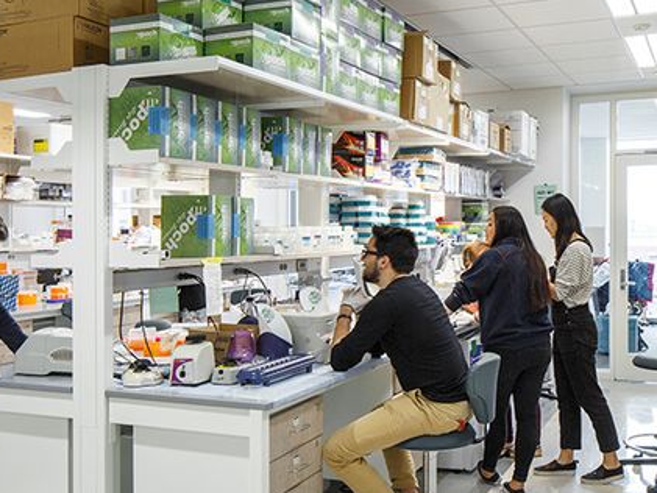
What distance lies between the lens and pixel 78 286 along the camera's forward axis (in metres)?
2.99

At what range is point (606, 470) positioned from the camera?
178 inches

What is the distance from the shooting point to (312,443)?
2996 mm

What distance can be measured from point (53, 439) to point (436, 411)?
144 cm

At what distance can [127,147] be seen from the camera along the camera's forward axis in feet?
9.80

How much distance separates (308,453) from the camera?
2953mm

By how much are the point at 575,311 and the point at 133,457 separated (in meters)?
2.64

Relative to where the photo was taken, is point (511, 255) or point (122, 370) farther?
point (511, 255)

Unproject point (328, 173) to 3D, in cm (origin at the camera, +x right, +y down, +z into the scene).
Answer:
(0, -37, 420)

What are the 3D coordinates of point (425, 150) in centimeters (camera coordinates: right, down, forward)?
(69, -68, 582)

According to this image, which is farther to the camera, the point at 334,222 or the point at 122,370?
the point at 334,222

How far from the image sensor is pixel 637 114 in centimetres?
852

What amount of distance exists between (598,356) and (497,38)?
381 centimetres

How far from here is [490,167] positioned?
781 cm

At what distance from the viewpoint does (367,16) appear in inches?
171

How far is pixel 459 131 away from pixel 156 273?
320 centimetres

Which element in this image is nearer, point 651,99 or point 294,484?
point 294,484

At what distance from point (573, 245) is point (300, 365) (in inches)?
79.9

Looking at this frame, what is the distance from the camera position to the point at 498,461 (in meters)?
4.93

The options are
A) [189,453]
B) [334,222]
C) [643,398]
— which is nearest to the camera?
[189,453]

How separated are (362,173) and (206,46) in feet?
5.11

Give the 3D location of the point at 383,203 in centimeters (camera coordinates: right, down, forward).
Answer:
(37, -28, 545)

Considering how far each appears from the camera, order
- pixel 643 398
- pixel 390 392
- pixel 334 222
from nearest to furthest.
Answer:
pixel 390 392, pixel 334 222, pixel 643 398
